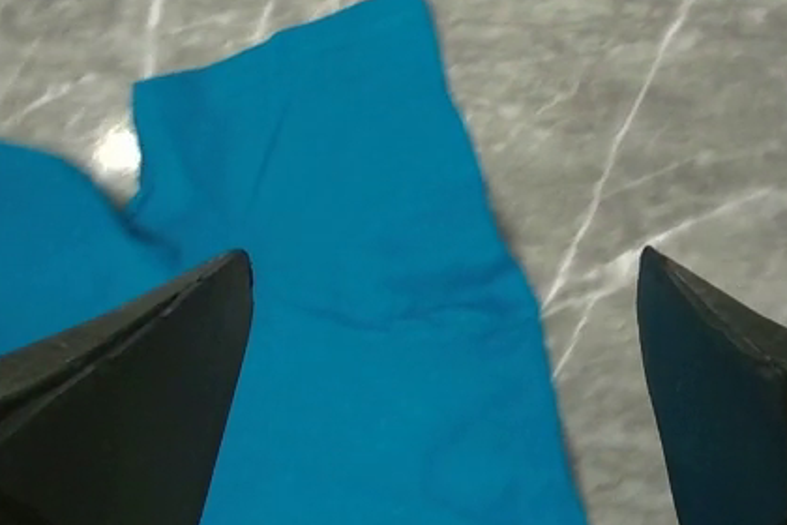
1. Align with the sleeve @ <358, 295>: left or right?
Left
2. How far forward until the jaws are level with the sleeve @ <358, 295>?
11.1 centimetres
